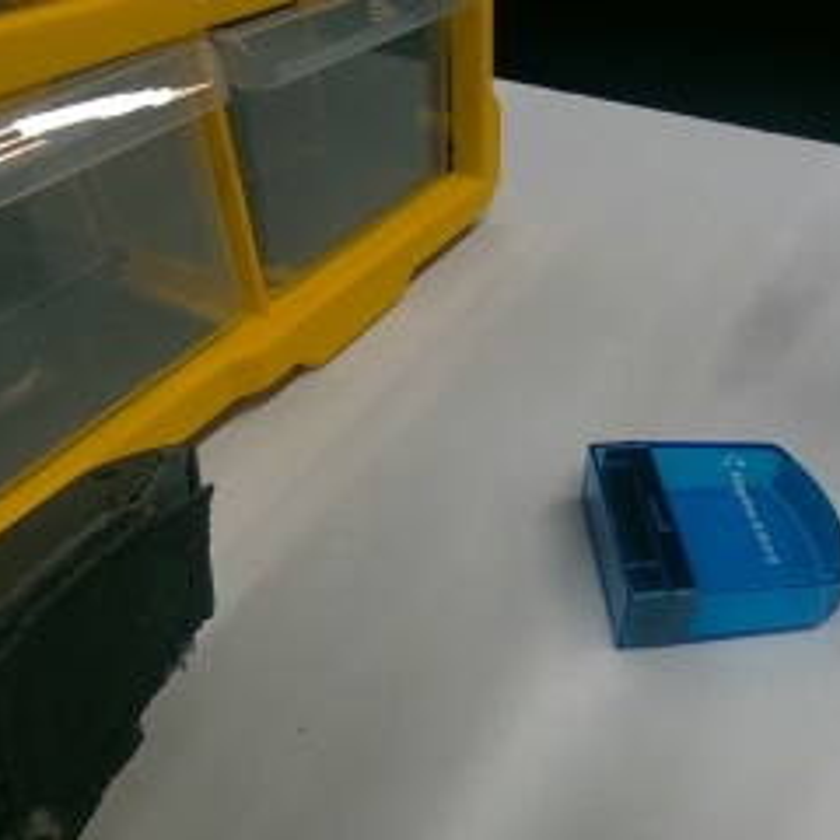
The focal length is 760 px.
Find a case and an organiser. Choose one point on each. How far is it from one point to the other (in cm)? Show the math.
Case: pixel (712, 537), depth: about 18.1 cm
Organiser: pixel (344, 278), depth: about 25.5 cm
Gap across the image: about 12.8 cm
Depth gap = 25.5 - 18.1 = 7.4 cm
Straight-line distance = sqrt(gap across the image^2 + depth gap^2) = sqrt(12.8^2 + 7.4^2) = 14.8 cm
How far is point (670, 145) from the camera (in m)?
0.399
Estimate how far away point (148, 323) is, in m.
0.201
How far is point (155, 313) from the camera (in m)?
0.202
